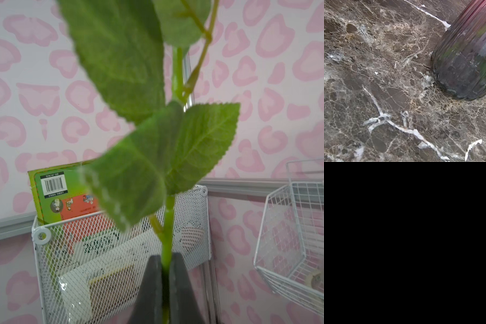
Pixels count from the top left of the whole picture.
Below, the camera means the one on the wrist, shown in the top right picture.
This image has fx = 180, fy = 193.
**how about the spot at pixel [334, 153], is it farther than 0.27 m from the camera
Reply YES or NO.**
NO.

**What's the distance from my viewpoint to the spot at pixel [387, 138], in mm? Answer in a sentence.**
The range from the camera to the spot at pixel [387, 138] is 217 mm.

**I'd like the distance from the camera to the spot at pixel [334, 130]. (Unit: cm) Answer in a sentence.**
The camera is separated from the spot at pixel [334, 130] by 20.9 cm.

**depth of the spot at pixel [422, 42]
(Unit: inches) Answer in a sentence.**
The spot at pixel [422, 42] is at a depth of 12.3 in.

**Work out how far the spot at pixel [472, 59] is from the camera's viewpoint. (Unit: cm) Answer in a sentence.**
In this image, the depth of the spot at pixel [472, 59] is roughly 21.1 cm.

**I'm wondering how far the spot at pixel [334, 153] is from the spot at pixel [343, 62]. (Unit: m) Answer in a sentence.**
The distance of the spot at pixel [343, 62] from the spot at pixel [334, 153] is about 0.110 m.

